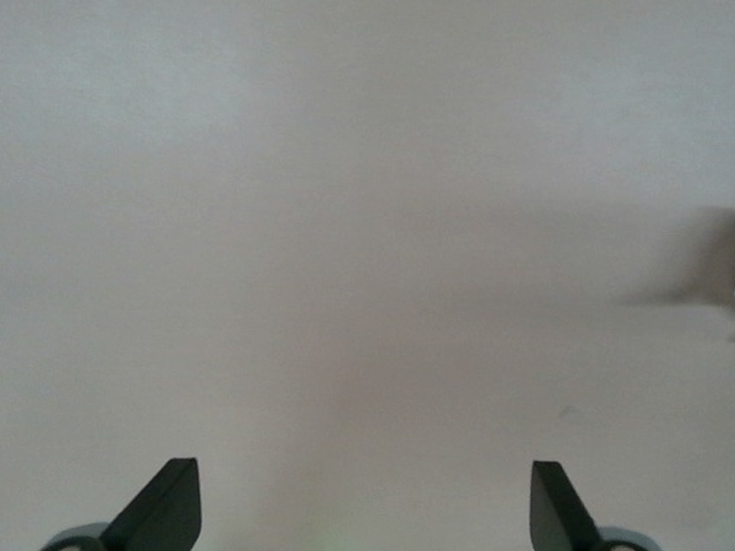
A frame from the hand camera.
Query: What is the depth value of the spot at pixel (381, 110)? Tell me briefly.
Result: About 0.602 m from the camera.
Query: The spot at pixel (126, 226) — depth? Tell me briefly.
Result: About 0.623 m.
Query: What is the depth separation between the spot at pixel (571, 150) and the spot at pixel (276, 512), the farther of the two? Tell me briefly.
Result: By about 0.093 m.
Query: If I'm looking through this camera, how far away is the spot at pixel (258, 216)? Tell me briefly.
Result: The spot at pixel (258, 216) sits about 0.624 m away.
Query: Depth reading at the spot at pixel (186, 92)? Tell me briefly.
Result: Roughly 0.592 m.
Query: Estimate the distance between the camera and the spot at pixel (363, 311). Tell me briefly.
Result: Roughly 0.653 m from the viewpoint.
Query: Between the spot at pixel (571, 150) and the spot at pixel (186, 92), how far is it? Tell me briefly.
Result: approx 0.419 m
